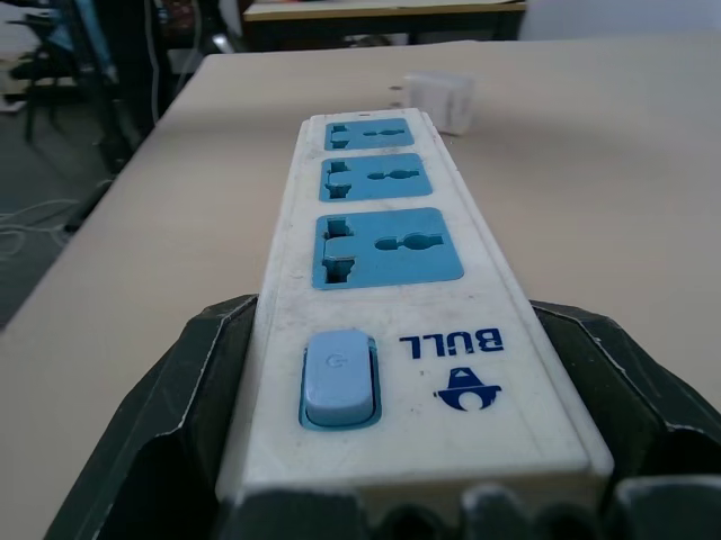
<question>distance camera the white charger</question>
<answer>Depth: 308 mm.</answer>
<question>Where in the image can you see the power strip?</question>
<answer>(x=389, y=242)</answer>
